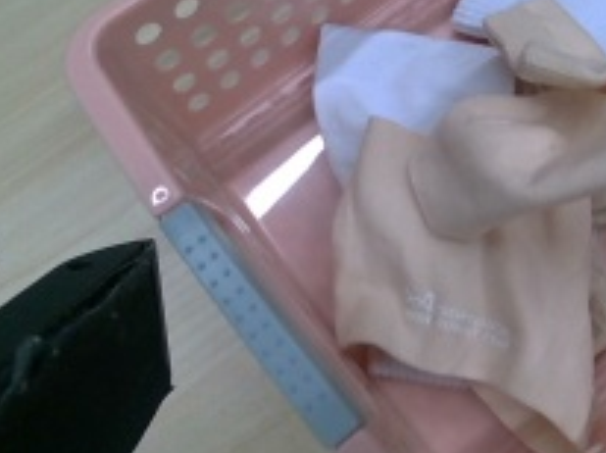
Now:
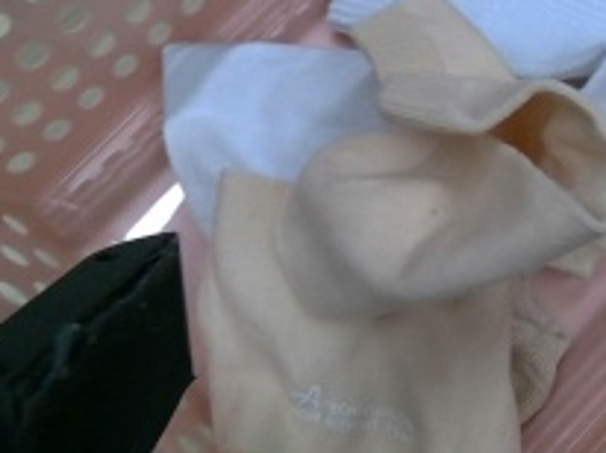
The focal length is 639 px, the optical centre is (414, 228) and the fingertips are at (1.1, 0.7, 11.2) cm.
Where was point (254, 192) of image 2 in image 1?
[395, 136]
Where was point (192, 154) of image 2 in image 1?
[337, 110]
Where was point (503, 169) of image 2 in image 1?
out of view
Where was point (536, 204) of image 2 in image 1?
out of view
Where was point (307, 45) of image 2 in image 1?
[436, 37]
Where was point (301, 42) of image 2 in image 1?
[431, 34]
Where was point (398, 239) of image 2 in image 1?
[526, 161]
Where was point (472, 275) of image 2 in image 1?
[592, 179]
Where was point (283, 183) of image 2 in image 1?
[417, 134]
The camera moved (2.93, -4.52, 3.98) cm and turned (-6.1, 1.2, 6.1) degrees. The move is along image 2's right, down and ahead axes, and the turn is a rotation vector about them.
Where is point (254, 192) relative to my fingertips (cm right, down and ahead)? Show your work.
In image 1: (395, 136)
Lens distortion: small
With the camera's turn undone = (395, 136) rotated by (6.1, -1.2, -6.1) degrees = (367, 69)
Disparity in y = 69 - 192 = -123 px
Pixels from centre = 69 - 228 = -159 px
Depth = (focal length · move down - pixels from centre · move ahead) / disparity = (639 · (-4.52) - (-159) · 3.98) / (-123) = (-2888.28 - (-632.82)) / (-123) = -2255.46 / (-123) = 18.3 cm
Right of the camera = (x - centre x) · depth / focal length = (254 - 414) · 18.3 / 639 = -4.6 cm
Down from the camera = (y - centre y) · depth / focal length = (192 - 228) · 18.3 / 639 = -1.0 cm
Offset = (right, down, depth) - fingertips = (-4.6, -1.0, 18.3) - (1.1, 0.7, 11.2) = (-5.7, -1.7, 7.1) cm
Would closing now pinch that exact spot? no
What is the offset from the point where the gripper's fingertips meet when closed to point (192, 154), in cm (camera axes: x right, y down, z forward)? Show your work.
In image 1: (337, 110)
Lens distortion: small
With the camera's turn undone = (337, 110) rotated by (6.1, -1.2, -6.1) degrees = (305, 48)
Disparity in x = 305 - 192 = 113 px
Pixels from centre = 305 - 414 = -109 px
Depth = (focal length · move right - pixels from centre · move ahead) / disparity = (639 · 2.93 - (-109) · 3.98) / 113 = (1872.27 - (-433.82)) / 113 = 2306.09 / 113 = 20.4 cm
Right of the camera = (x - centre x) · depth / focal length = (192 - 414) · 20.4 / 639 = -7.1 cm
Down from the camera = (y - centre y) · depth / focal length = (154 - 228) · 20.4 / 639 = -2.4 cm
Offset = (right, down, depth) - fingertips = (-7.1, -2.4, 20.4) - (1.1, 0.7, 11.2) = (-8.2, -3.1, 9.2) cm
Would closing now pinch that exact spot? no
